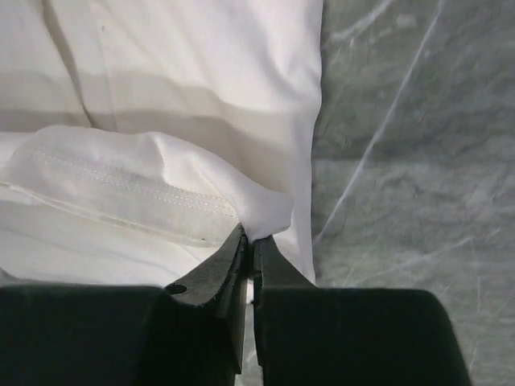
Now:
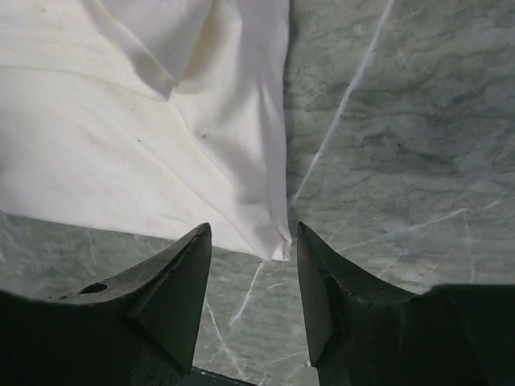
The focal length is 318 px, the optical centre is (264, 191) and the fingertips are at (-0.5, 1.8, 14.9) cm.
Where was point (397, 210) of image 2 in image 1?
[413, 241]
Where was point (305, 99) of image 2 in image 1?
[332, 150]
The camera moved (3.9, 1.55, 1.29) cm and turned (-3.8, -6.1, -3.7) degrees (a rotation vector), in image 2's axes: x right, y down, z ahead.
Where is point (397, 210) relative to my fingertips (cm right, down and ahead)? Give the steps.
In image 1: (413, 241)
Lens distortion: small
Corrected for the turn = (413, 241) rotated by (3.8, 6.1, 3.7) degrees = (452, 233)
Parallax in x = 452 - 397 = 55 px
Pixels from centre = 452 - 264 = 188 px
Depth = (focal length * move right - pixels from centre * move ahead) / parallax = (318 * 3.9 - 188 * 1.29) / 55 = (1240.2 - 242.52) / 55 = 997.68 / 55 = 18.1 cm
Right of the camera = (x - centre x) * depth / focal length = (397 - 264) * 18.1 / 318 = 7.6 cm
Down from the camera = (y - centre y) * depth / focal length = (210 - 191) * 18.1 / 318 = 1.1 cm
From the fingertips = (right, down, depth) - fingertips = (7.6, 1.1, 18.1) - (-0.5, 1.8, 14.9) = (8.1, -0.7, 3.2) cm
Between the fingers? no
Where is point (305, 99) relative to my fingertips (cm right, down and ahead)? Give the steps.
In image 1: (332, 150)
Lens distortion: small
Corrected for the turn = (332, 150) rotated by (3.8, 6.1, 3.7) degrees = (373, 133)
Parallax in x = 373 - 305 = 68 px
Pixels from centre = 373 - 264 = 109 px
Depth = (focal length * move right - pixels from centre * move ahead) / parallax = (318 * 3.9 - 109 * 1.29) / 68 = (1240.2 - 140.61) / 68 = 1099.59 / 68 = 16.2 cm
Right of the camera = (x - centre x) * depth / focal length = (305 - 264) * 16.2 / 318 = 2.1 cm
Down from the camera = (y - centre y) * depth / focal length = (99 - 191) * 16.2 / 318 = -4.7 cm
From the fingertips = (right, down, depth) - fingertips = (2.1, -4.7, 16.2) - (-0.5, 1.8, 14.9) = (2.6, -6.5, 1.3) cm
Between the fingers? no
